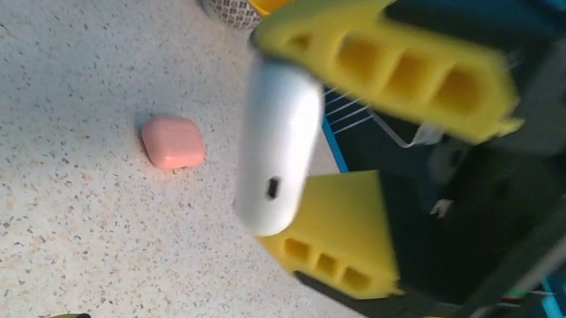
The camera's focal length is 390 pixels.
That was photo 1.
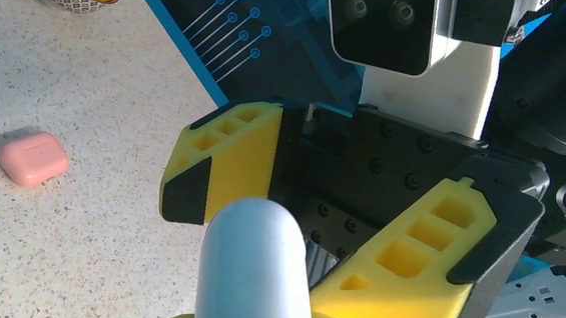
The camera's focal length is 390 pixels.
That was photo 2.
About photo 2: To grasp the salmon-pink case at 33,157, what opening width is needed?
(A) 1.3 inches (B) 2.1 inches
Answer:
B
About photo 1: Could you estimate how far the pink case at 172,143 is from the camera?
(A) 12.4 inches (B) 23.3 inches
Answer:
A
